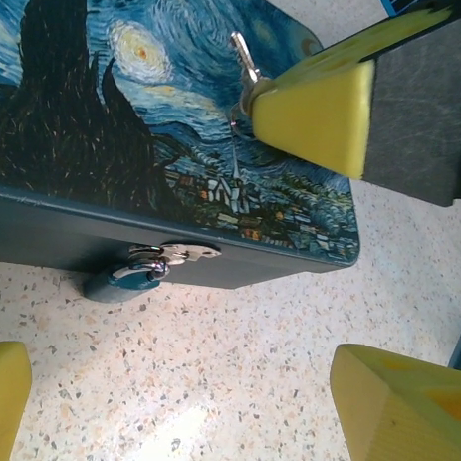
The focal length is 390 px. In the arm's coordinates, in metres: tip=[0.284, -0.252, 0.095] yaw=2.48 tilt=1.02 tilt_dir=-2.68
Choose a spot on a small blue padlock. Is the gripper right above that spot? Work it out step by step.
Small blue padlock: pixel (134, 276)
Where the gripper would land: (62, 372)
Error right in the image ≈ 0.012 m
Error up in the image ≈ 0.033 m
Image right, in the arm's axes = (cos(yaw), sin(yaw)) = (cos(2.48), sin(2.48)) = (-0.789, 0.614)
Image up, in the arm's axes = (-sin(yaw), cos(yaw)) = (-0.614, -0.789)
Move = error right × image right + error up × image up = 0.012 × (-0.789, 0.614) + 0.033 × (-0.614, -0.789) = (-0.030, -0.019) m
Target = tip + move = (0.284, -0.252) + (-0.030, -0.019) = (0.254, -0.271) m
Distance to move = √((-0.030)² + (-0.019)²) = 0.036 m
Lined up (within 0.02 m)? 0.036 ≥ 0.02, so no
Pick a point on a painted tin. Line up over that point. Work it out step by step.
Painted tin: pixel (86, 114)
Where the gripper would land: (62, 372)
Error right in the image ≈ -0.028 m, after correcting for the viewing angle (in raw pixels, the point is right of the landing spot)
Error up in the image ≈ 0.065 m
Image right, in the arm's axes = (cos(yaw), sin(yaw)) = (cos(2.48), sin(2.48)) = (-0.789, 0.614)
Image up, in the arm's axes = (-sin(yaw), cos(yaw)) = (-0.614, -0.789)
Move = error right × image right + error up × image up = -0.028 × (-0.789, 0.614) + 0.065 × (-0.614, -0.789) = (-0.018, -0.068) m
Target = tip + move = (0.284, -0.252) + (-0.018, -0.068) = (0.266, -0.320) m
Distance to move = √((-0.018)² + (-0.068)²) = 0.070 m
Lined up to begin with (within 0.02 m)? 0.070 ≥ 0.02, so no
